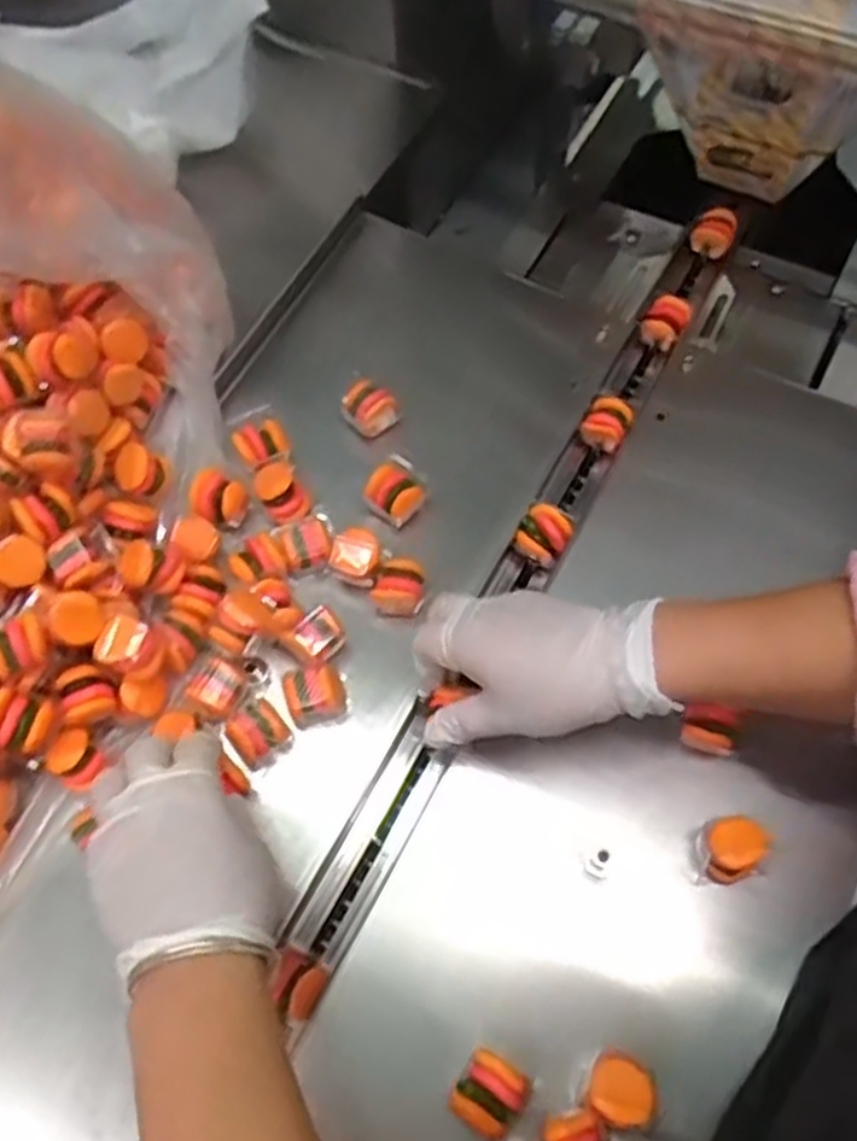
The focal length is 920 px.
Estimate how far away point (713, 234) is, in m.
0.708
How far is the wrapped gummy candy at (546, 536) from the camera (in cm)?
59.9
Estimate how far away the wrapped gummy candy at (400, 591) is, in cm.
56.7
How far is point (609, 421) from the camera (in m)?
0.628
